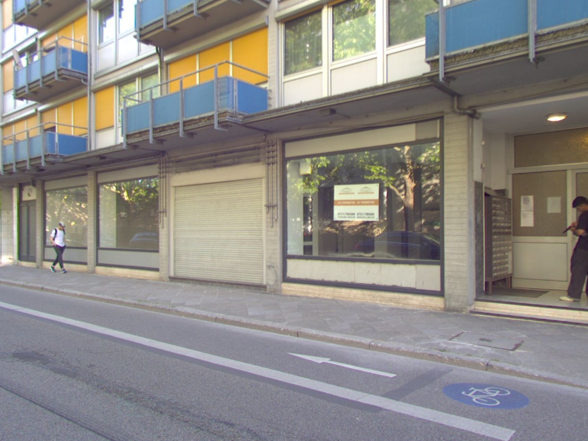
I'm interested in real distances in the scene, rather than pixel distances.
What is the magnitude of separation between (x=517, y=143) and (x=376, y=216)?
3.35m

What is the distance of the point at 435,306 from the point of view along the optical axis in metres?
8.38

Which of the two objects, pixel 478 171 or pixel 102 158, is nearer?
pixel 478 171

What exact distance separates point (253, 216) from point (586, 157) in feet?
22.1

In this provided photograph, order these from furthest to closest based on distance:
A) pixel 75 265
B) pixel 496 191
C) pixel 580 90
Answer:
1. pixel 75 265
2. pixel 496 191
3. pixel 580 90

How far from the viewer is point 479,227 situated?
8.30m

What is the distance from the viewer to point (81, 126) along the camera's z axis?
626 inches

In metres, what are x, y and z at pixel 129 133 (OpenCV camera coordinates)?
(-4.17, -2.14, 11.62)

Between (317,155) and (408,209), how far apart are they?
425 inches

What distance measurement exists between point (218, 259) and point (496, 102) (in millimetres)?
7034

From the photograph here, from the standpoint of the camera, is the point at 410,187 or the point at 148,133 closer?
the point at 148,133

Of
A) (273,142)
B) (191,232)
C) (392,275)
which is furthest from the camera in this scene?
(191,232)

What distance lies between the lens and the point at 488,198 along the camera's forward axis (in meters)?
8.60

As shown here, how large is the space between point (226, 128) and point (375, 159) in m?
3.29

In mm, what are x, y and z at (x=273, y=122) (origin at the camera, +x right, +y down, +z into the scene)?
(-433, -1947, 9617)

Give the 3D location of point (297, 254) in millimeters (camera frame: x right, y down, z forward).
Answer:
(63, 748, 10780)

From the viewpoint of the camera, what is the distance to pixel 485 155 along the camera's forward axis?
864 cm

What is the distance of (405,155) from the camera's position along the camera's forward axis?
396 inches

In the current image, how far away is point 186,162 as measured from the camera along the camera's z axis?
12.5m

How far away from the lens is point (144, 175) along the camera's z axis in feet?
44.9

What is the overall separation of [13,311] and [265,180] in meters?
5.92

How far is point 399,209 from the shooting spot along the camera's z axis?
15199mm

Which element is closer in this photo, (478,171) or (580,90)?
(580,90)
